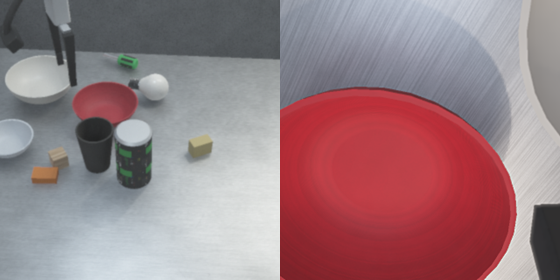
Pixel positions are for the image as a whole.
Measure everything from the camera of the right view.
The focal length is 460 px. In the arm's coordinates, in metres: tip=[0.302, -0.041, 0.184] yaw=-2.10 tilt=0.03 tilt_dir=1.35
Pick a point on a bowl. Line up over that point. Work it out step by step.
Bowl: at (374, 190)
Going straight down, the gripper lands at: (418, 55)
Gap right in the image ≈ -0.027 m
Gap up in the image ≈ -0.079 m
Image right, in the arm's axes = (cos(yaw), sin(yaw)) = (cos(-2.10), sin(-2.10)) = (-0.505, -0.863)
Image up, in the arm's axes = (-sin(yaw), cos(yaw)) = (0.863, -0.505)
Move = gap right × image right + gap up × image up = -0.027 × (-0.505, -0.863) + (-0.079) × (0.863, -0.505) = (-0.055, 0.063) m
Goal = tip + move = (0.302, -0.041) + (-0.055, 0.063) = (0.247, 0.022) m
Distance to move = √((-0.055)² + 0.063²) = 0.084 m
Lined up already (within 0.02 m)? 0.084 ≥ 0.02, so no
